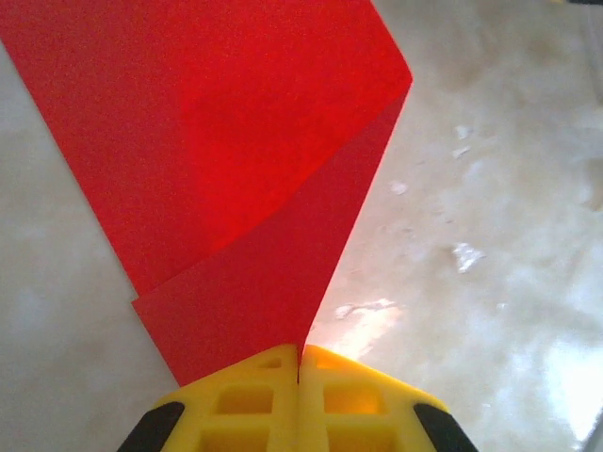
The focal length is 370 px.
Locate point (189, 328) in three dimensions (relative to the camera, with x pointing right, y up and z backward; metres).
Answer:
(-0.032, -0.030, -0.111)

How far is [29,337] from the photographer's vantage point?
0.099 meters

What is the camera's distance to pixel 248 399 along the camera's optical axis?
2.87 inches

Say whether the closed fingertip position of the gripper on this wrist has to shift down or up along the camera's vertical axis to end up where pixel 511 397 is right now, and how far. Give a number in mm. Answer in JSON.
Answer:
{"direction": "down", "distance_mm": 37}

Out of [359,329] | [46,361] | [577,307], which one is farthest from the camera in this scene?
[577,307]

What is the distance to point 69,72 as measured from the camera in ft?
0.364

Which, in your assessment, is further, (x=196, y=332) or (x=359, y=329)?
(x=359, y=329)

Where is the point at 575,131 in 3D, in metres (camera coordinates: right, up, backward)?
(0.153, 0.054, -0.201)

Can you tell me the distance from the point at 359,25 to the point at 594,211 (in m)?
0.158

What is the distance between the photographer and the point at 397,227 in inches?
5.82

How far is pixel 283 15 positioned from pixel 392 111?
5.9 centimetres

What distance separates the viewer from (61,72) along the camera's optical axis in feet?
0.363

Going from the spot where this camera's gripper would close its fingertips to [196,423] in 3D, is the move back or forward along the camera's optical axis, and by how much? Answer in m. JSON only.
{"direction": "back", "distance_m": 0.035}

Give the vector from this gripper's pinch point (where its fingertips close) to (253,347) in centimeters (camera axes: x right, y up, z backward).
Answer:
(-1.3, -0.2, -1.9)

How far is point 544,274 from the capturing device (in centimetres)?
17.4

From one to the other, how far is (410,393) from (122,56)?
12.4 cm

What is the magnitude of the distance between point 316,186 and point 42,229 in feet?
0.287

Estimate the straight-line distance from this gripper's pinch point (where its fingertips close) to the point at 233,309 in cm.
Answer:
3.1

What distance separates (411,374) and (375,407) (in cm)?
7.7

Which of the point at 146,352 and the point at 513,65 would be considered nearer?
the point at 146,352

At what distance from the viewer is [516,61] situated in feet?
0.630

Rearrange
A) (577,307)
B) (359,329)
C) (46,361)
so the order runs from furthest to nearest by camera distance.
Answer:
(577,307) → (359,329) → (46,361)

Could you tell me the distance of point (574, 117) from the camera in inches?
7.97

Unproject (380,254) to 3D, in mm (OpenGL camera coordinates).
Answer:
(33, -10, -143)

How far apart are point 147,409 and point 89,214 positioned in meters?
0.059

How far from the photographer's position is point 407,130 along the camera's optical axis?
0.518 feet

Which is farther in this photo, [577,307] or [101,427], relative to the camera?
[577,307]
